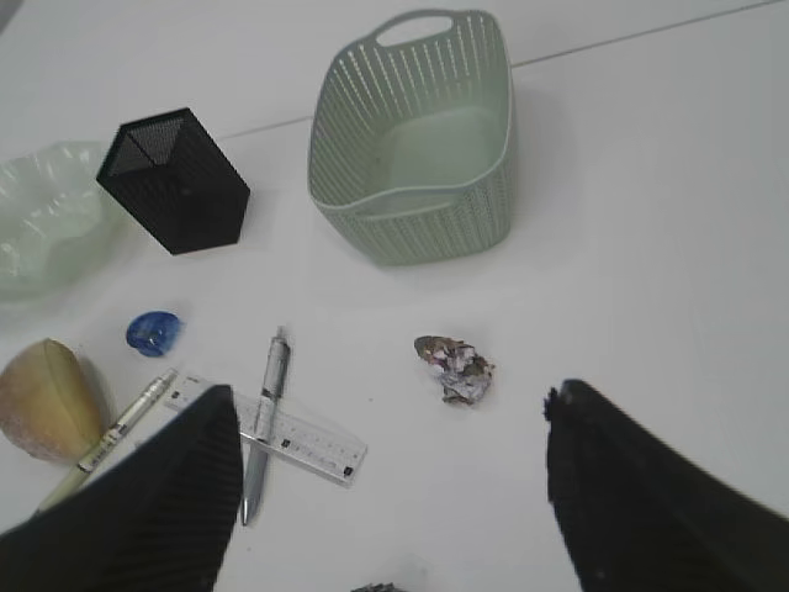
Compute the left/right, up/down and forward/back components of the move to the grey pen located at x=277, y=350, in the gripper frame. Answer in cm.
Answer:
Shift 8.2 centimeters to the left, 17.6 centimeters down and 30.4 centimeters forward.
